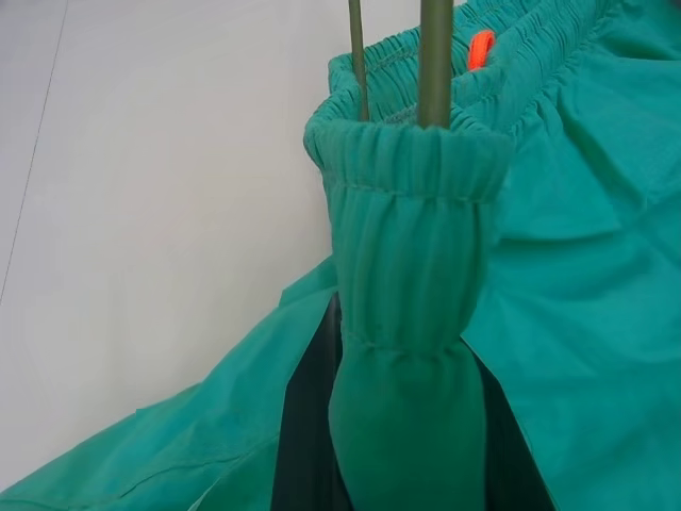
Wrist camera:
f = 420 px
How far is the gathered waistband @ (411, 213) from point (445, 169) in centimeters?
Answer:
Close to 0.7 cm.
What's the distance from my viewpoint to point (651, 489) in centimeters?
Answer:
Its depth is about 13.0 cm.
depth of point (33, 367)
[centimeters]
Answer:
21.3 cm, roughly.
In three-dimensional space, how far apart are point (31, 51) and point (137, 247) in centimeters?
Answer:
Estimated: 29.0 cm.
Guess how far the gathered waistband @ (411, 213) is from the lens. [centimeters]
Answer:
I'd estimate 5.6 cm.
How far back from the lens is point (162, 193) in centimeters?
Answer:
That's 25.3 cm.
